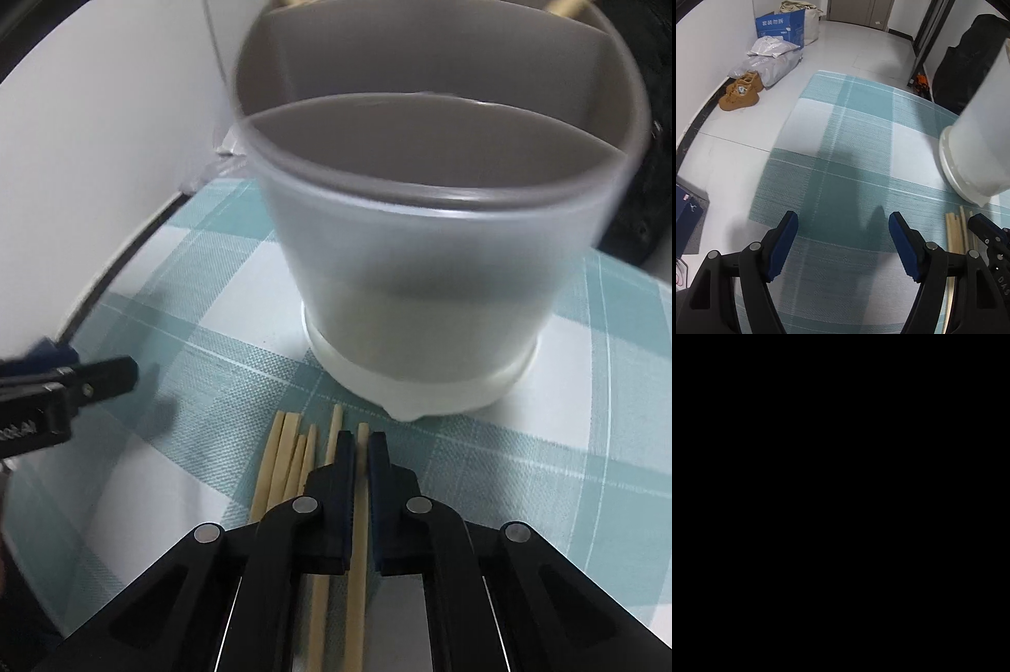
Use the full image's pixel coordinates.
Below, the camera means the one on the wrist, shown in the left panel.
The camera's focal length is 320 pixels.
The surface at [241, 271] to the white utensil holder located at [436, 290], how far in m? Return JSON. -> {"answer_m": 0.154}
The surface at [131, 529] to the teal checked cloth located at [587, 465], how far in m? Return JSON. -> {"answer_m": 0.216}
The surface at [287, 512] to the surface at [400, 260], how far in m? Return JSON. -> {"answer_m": 0.066}
The surface at [315, 461] to the surface at [190, 142], how far in m? Return JSON. -> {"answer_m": 1.241}
Tell me if the teal checked cloth located at [587, 465] is nearer to the camera than 0.041 m. Return JSON. -> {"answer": false}
Estimate depth: the surface at [400, 399]. In m, please. Return JSON. -> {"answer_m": 0.113}
